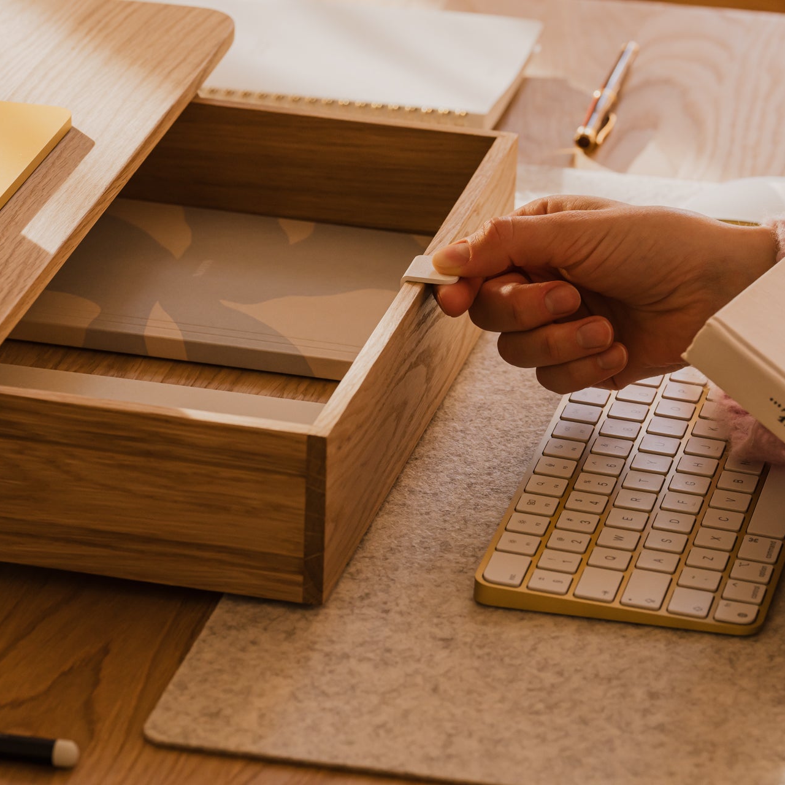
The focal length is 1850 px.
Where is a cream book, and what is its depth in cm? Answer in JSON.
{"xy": [223, 287], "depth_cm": 83.0}
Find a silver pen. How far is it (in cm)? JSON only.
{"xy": [606, 102], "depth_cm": 107.5}
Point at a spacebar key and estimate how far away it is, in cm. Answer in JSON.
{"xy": [777, 501], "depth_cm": 73.5}
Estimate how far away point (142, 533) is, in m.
0.68
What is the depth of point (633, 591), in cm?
68.4
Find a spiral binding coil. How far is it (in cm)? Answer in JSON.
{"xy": [340, 103], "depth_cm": 96.9}
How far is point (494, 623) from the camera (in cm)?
67.9
